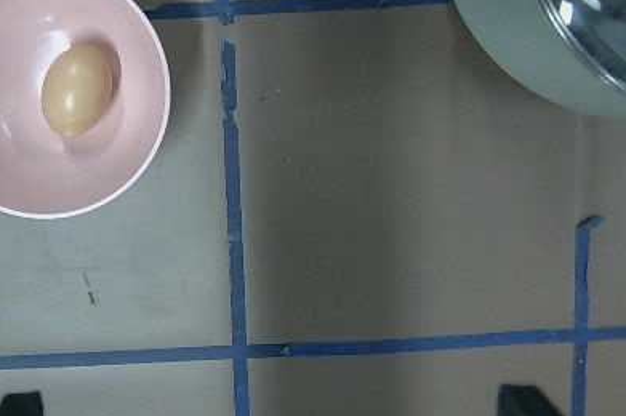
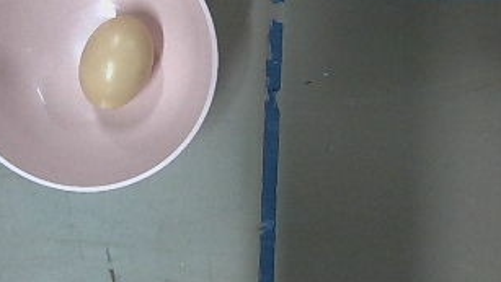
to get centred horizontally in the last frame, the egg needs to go right.
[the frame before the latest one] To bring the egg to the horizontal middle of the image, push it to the right.
